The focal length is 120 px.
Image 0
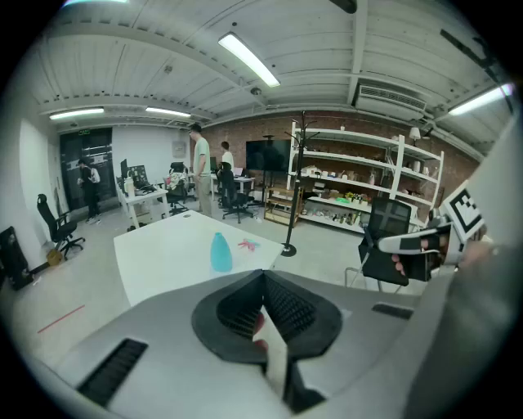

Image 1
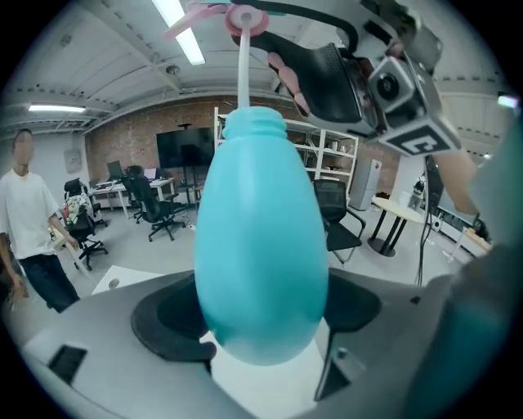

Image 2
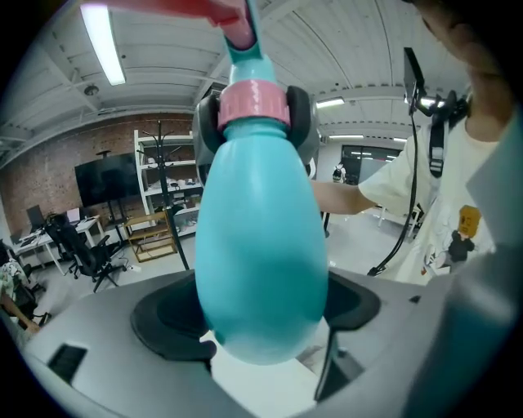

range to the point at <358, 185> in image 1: 2.96 m
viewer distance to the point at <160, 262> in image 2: 1.53 m
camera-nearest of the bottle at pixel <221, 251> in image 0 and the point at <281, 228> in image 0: The bottle at pixel <221, 251> in image 0
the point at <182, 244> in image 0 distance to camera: 0.55 m
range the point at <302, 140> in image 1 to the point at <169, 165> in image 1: 2.95 m
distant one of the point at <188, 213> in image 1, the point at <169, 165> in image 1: The point at <188, 213> in image 1
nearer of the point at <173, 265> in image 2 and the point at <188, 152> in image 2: The point at <173, 265> in image 2
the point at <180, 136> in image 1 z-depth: 1.88 m
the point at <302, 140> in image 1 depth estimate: 2.60 m
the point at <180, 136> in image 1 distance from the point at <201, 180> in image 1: 1.05 m
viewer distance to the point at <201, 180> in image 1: 2.64 m
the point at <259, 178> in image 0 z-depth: 3.40 m
